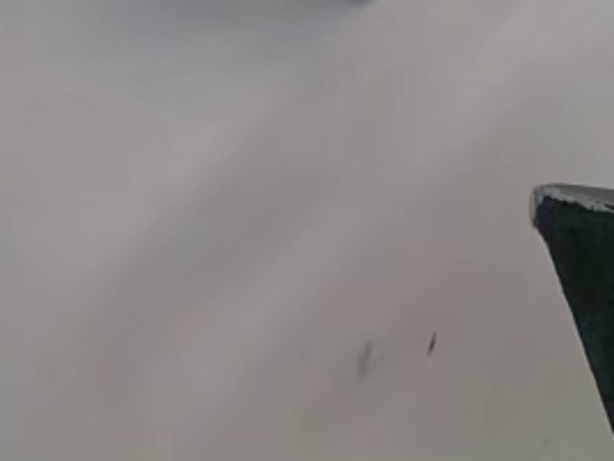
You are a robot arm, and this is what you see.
(1) Estimate how far from the lens the surface at column 275, row 55 is. No need to be exact.
Solution: 218 millimetres.
(2) Estimate how far from the lens the surface at column 316, row 366 is. No need to be exact.
Solution: 182 millimetres.
(3) Estimate how far from the lens the surface at column 224, row 313 is. No need to be exact.
Solution: 190 millimetres.
